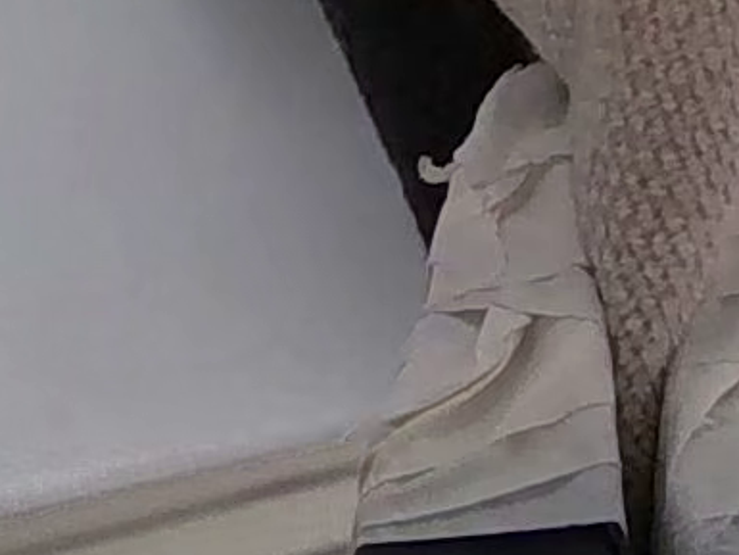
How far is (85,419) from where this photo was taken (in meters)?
0.555

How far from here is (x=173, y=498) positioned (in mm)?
646

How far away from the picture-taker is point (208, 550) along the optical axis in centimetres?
65.8

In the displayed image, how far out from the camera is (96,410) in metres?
0.553
